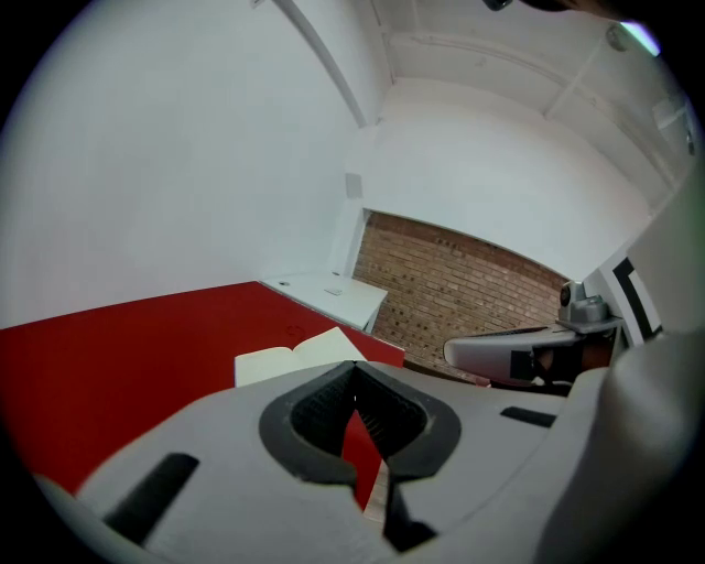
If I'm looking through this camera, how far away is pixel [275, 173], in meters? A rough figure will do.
~0.70 m.
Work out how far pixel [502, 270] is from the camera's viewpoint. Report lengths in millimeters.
~1231 mm.
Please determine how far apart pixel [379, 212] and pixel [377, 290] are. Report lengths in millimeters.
~725 mm.
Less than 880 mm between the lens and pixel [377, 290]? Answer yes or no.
No.
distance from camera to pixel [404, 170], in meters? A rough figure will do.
~1.30 m.
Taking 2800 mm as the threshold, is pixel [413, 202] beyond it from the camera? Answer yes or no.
No.
